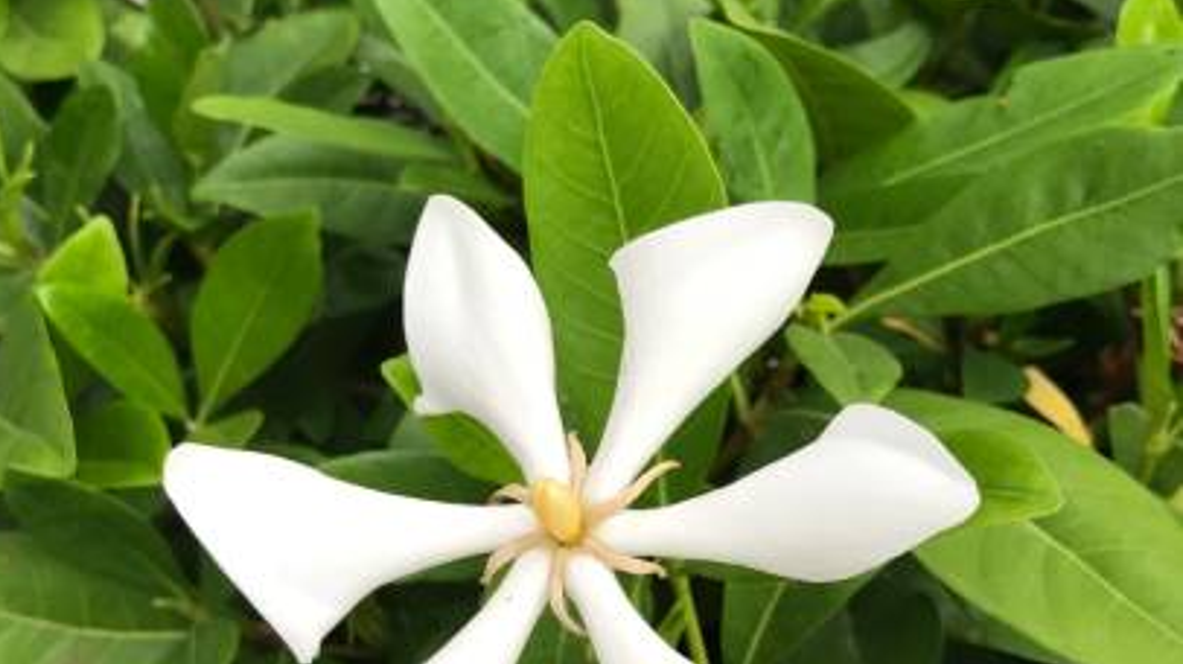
### Work out how long the white petal near (817, 505) is.
(1) 7 centimetres
(2) 4 centimetres
2

### Using depth, how far is the white petal near (817, 505) from the white flower near (569, 537)?
(1) 3 centimetres
(2) 7 centimetres
1

